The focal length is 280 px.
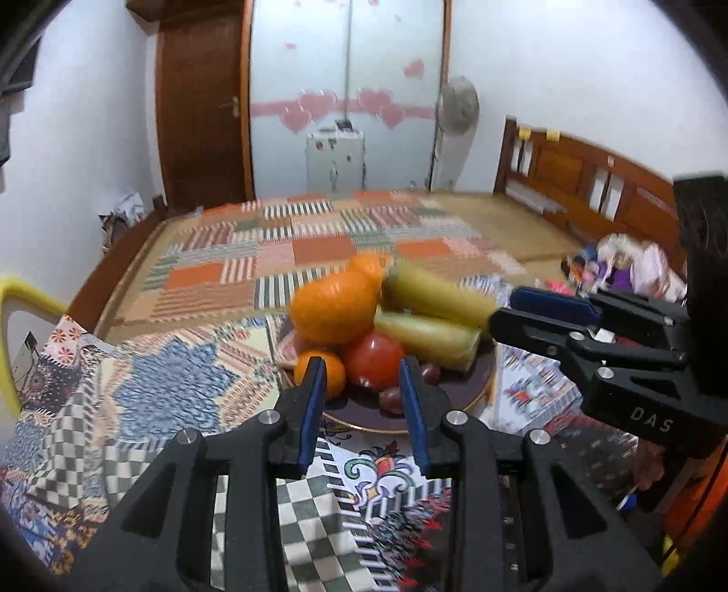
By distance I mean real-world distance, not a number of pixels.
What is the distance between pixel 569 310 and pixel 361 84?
2.132m

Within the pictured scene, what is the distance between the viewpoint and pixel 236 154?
2094mm

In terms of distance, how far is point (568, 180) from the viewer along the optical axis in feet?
3.386

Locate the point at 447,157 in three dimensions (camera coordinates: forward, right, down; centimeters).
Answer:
(190.3, 63.2, -104.2)

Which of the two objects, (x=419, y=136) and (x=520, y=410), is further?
(x=419, y=136)

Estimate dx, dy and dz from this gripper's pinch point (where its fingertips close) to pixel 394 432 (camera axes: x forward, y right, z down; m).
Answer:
(0.035, 0.019, 0.055)

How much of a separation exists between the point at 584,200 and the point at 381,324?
135.7cm

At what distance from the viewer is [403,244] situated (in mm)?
864

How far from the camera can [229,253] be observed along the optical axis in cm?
77.6

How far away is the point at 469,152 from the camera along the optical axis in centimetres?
175.4

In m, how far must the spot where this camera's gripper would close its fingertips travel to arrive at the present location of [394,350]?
0.071

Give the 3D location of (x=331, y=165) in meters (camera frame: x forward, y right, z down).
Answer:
(1.588, -0.206, -0.784)

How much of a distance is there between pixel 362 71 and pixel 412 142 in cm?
70.5

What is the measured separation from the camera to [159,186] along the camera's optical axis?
1.973 m

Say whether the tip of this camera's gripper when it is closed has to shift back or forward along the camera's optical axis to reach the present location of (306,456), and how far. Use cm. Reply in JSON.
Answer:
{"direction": "back", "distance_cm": 6.2}

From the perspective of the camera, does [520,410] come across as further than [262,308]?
No

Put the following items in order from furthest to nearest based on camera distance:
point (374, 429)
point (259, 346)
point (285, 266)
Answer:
point (285, 266)
point (259, 346)
point (374, 429)

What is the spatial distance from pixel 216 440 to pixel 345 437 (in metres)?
0.137

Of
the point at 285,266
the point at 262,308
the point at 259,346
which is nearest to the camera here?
the point at 259,346

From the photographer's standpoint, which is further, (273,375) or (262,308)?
(262,308)

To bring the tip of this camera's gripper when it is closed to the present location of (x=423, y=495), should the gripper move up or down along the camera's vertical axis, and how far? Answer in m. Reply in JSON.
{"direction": "down", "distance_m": 0.099}

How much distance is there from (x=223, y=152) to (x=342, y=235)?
6.483ft

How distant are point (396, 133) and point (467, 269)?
1634 millimetres

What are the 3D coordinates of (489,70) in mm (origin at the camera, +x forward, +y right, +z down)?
(1281, 833, -1487)

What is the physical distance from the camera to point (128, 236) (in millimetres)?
699

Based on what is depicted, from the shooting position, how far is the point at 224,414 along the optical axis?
0.629 feet

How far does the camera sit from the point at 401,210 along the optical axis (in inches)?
44.25
